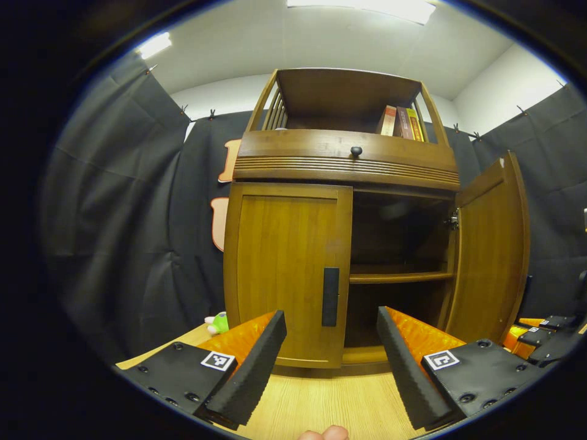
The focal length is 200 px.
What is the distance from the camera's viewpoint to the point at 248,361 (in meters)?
0.073

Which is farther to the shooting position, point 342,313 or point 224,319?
point 224,319

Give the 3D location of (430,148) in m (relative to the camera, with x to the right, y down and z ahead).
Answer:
(0.337, -0.215, 0.377)

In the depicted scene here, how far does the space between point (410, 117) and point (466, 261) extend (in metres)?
0.608

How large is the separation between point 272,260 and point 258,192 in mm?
167

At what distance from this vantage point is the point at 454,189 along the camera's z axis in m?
0.337

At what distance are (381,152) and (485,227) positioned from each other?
0.298 meters

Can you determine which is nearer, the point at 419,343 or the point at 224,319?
the point at 419,343

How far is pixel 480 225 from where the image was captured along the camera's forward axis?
254mm

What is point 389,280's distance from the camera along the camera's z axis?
356 mm

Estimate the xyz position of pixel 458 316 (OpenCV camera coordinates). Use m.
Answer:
(0.352, 0.251, 0.265)

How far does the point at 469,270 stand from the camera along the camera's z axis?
0.892 ft

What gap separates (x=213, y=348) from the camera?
8.2 cm

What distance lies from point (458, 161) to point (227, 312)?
1.394 metres

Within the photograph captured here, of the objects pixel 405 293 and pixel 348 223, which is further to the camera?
pixel 405 293

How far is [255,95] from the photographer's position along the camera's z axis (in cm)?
116.7

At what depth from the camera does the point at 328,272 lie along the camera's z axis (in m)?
0.358

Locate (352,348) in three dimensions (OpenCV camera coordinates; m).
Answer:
(0.150, 0.428, 0.435)

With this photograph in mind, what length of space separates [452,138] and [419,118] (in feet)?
2.162

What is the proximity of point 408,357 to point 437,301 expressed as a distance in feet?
1.582

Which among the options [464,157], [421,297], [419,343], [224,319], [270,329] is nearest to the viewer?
[419,343]

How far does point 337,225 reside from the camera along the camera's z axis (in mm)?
388

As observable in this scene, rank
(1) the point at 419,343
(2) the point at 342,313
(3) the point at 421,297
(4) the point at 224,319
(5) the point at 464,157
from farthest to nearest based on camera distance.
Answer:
(5) the point at 464,157 → (4) the point at 224,319 → (3) the point at 421,297 → (2) the point at 342,313 → (1) the point at 419,343
